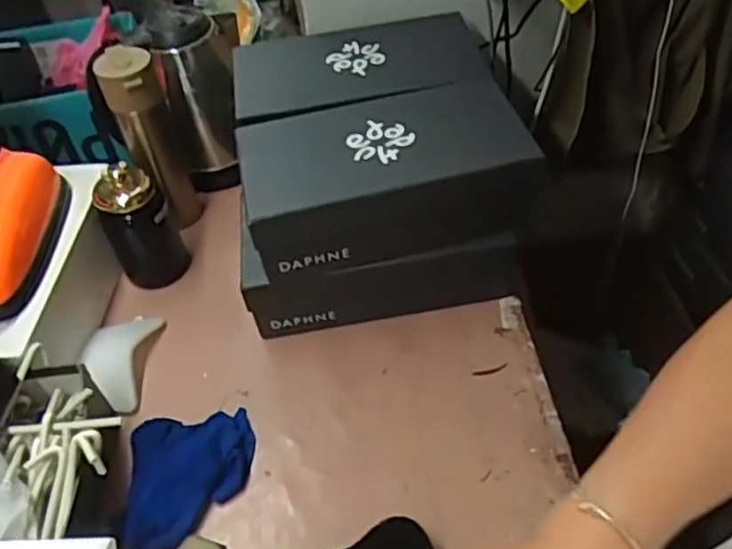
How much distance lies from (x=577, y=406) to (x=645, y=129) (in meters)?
0.57

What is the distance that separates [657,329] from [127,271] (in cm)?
93.1

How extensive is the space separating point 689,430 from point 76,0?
1058mm

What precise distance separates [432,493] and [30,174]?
21.47 inches

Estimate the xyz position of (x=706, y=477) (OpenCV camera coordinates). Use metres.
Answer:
(0.178, 0.106, 0.356)

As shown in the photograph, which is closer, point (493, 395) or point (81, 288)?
point (493, 395)

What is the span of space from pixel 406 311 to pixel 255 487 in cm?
25.8

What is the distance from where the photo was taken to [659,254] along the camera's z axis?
1.16 m

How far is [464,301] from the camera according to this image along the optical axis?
0.81 m

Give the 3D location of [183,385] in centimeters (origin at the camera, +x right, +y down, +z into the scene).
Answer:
(-19.6, 11.9, 75.9)

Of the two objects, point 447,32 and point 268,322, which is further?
point 447,32

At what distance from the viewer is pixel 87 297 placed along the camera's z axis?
2.726 feet

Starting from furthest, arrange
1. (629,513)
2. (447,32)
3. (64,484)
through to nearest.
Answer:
(447,32)
(64,484)
(629,513)

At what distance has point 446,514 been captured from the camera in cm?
63.4

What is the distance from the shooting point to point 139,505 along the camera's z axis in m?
0.64

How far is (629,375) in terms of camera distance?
1.30 meters

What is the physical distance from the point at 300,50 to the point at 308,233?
268 millimetres

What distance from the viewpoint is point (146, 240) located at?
2.680ft

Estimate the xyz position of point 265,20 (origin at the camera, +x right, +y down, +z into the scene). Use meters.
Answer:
(-0.158, -0.402, 1.102)

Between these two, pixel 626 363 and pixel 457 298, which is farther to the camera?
pixel 626 363

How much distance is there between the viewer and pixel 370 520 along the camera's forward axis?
0.64 m

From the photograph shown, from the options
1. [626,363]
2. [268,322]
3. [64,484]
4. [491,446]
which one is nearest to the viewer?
[64,484]

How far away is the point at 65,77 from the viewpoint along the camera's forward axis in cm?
107.6
